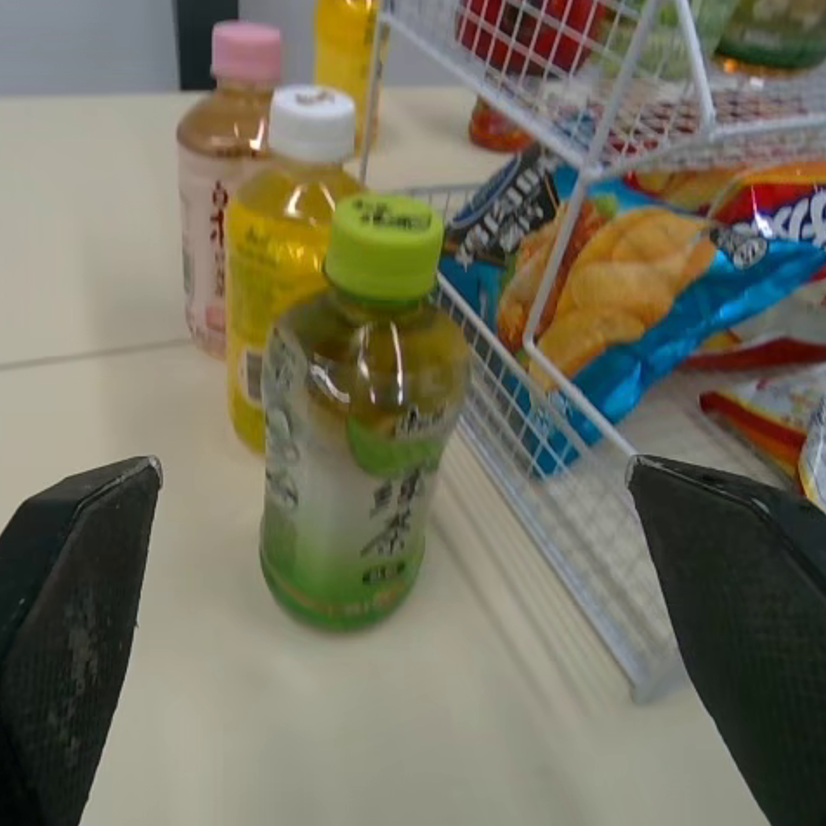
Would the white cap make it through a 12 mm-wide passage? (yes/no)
no
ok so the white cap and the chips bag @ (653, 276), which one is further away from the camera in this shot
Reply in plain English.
The chips bag, it's more distant.
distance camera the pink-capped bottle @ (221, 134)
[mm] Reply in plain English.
Maybe 286 mm.
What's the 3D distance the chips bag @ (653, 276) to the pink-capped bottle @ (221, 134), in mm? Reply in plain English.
Straight line: 188 mm.
